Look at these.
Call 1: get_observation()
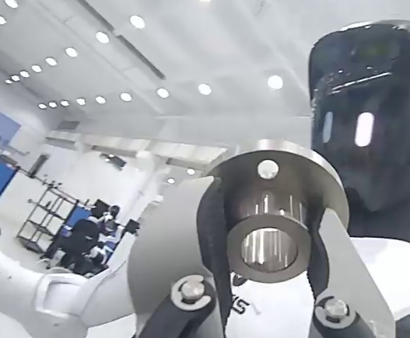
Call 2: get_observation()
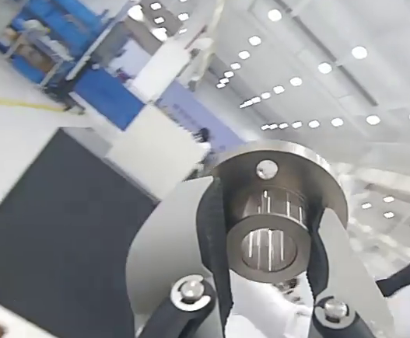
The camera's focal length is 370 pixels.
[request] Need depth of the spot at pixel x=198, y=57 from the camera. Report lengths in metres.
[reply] 9.50 m
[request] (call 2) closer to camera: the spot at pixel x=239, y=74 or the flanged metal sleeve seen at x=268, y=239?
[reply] The flanged metal sleeve seen at x=268, y=239
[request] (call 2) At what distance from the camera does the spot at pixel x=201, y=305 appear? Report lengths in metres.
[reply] 0.08 m
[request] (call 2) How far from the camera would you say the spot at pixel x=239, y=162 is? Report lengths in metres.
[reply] 0.14 m
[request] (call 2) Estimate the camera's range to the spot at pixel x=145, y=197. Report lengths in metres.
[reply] 1.27 m
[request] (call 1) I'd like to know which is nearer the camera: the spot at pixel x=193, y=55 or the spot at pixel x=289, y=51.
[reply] The spot at pixel x=289, y=51
